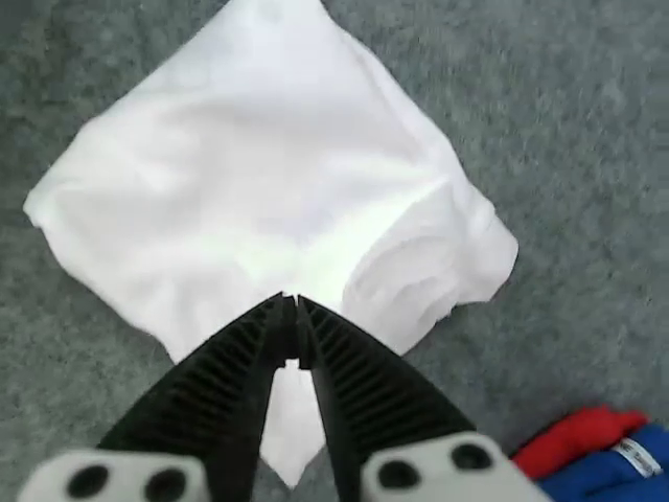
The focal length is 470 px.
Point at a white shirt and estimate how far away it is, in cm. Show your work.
Pixel: (240, 178)
Edges: (147, 331), (413, 104)
Size in the image = sqrt((413 - 147)^2 + (331 - 104)^2) = 350 px
True size ≈ 15.7 cm
Distance = focal length * true size / size in the image = 470 * 15.7 / 350 = 21.1 cm
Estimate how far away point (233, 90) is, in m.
0.20
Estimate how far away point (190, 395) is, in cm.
9.4
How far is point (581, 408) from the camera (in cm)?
28.4
